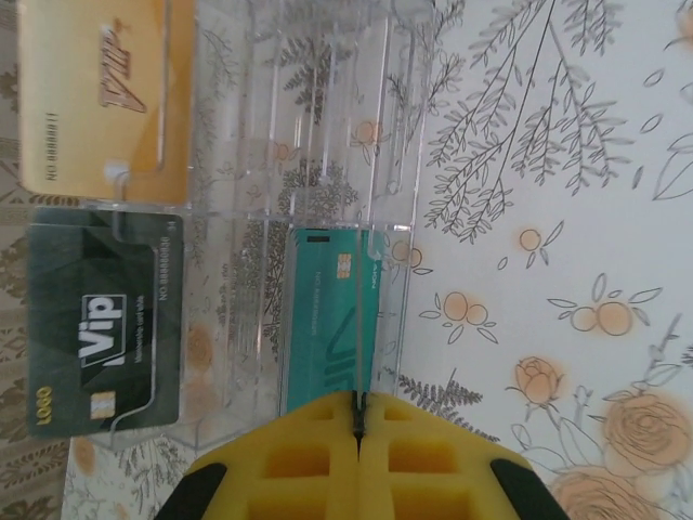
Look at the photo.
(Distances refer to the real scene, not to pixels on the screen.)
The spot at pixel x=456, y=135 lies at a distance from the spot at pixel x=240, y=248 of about 0.144m.
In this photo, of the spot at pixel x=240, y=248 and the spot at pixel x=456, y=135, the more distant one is the spot at pixel x=240, y=248.
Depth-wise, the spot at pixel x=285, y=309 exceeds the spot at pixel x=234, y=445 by 0.103m.
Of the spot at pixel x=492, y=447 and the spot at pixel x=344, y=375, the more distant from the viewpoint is the spot at pixel x=344, y=375.
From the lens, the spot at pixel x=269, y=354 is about 0.252m away.
